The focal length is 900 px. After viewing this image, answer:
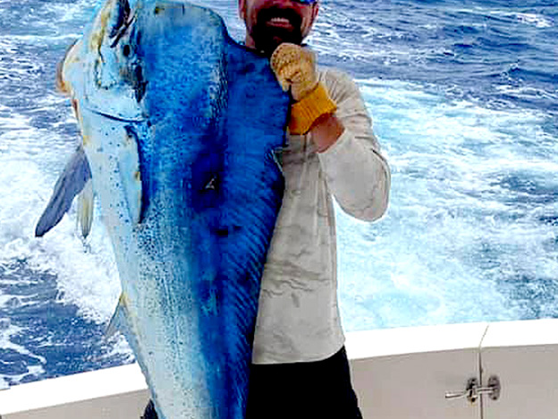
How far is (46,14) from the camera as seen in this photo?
16.7 meters

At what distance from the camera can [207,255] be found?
1.27 metres

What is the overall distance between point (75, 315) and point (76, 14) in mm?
11994

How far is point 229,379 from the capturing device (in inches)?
52.0

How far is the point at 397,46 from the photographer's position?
1542 centimetres

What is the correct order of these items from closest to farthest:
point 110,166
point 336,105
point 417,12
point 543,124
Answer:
point 110,166 < point 336,105 < point 543,124 < point 417,12

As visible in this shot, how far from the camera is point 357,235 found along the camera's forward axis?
259 inches

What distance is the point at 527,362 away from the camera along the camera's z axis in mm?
2065

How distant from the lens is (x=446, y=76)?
1296cm

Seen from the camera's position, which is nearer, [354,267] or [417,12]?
[354,267]

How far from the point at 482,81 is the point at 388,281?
755 centimetres

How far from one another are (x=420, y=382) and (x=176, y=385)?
90 cm

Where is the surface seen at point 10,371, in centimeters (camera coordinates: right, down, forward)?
(-141, 85, 468)

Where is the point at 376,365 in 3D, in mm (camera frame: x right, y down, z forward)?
(220, 351, 2011)

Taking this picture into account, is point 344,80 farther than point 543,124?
No

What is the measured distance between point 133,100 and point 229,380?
1.45ft

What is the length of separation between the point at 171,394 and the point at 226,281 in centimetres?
18

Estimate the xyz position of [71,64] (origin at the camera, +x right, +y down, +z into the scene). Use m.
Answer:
(-0.27, -0.19, 1.18)

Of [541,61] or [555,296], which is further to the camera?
[541,61]

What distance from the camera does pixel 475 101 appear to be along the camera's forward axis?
11238 millimetres

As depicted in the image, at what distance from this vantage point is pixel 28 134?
28.8ft

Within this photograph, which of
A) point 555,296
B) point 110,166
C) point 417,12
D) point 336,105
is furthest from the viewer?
point 417,12

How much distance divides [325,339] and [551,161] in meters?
7.49
